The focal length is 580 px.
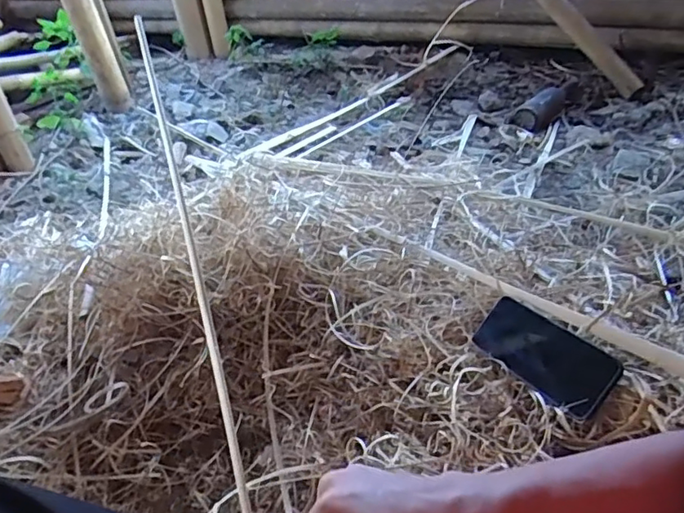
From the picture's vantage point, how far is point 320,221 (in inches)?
36.48

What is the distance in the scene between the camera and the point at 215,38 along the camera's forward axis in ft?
7.429

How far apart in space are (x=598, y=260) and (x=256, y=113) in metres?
1.196

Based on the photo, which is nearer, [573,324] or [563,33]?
[573,324]

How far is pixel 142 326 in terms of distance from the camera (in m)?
0.884

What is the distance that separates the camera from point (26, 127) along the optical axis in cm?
174.8

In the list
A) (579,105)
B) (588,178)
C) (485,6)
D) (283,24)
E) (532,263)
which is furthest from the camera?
(283,24)

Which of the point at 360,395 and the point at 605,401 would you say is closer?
the point at 605,401

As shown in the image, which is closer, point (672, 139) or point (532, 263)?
point (532, 263)

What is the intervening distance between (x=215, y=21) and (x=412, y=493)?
2.262 m

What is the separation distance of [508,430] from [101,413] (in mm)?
550

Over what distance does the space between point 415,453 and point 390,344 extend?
0.147 m

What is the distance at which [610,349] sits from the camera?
680mm

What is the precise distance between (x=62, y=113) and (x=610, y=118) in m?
1.656

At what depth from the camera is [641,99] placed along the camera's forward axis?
171.2cm

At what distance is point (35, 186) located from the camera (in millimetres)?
1518

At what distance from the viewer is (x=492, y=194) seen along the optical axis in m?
1.124

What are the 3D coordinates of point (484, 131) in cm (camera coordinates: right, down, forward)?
(40.3, -35.3, 163.1)

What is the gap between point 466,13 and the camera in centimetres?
192.5

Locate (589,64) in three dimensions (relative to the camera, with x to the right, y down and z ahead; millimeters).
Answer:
(799, -618, 1858)

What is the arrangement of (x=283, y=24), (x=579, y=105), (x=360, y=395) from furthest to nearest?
(x=283, y=24), (x=579, y=105), (x=360, y=395)

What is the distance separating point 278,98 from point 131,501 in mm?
1369

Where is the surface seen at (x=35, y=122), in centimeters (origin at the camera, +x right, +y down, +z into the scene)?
(-94.4, -41.3, 177.3)
